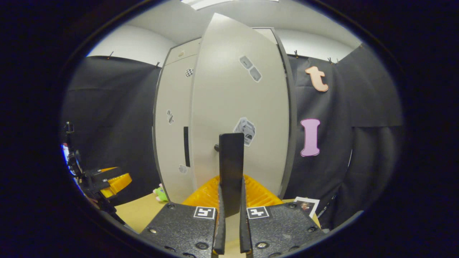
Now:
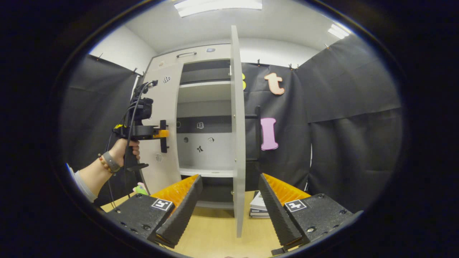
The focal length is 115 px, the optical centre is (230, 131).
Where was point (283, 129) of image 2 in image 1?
[327, 133]
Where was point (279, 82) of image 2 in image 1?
[321, 77]
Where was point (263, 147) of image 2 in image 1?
[303, 153]
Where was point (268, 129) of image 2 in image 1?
[310, 132]
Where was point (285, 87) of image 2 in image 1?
[328, 84]
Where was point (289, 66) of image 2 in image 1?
[329, 60]
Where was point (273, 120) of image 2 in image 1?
[317, 122]
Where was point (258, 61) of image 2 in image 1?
[295, 52]
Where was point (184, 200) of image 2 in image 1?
on the gripper
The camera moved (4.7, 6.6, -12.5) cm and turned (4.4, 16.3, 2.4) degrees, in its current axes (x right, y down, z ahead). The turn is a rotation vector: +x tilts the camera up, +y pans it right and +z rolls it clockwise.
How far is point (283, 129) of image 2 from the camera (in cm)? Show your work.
In image 1: (327, 133)
Lens distortion: too large to triangulate
Estimated depth ≈ 94.0 cm
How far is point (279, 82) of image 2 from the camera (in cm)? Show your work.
In image 1: (321, 77)
Lens distortion: too large to triangulate
Estimated depth ≈ 96.6 cm
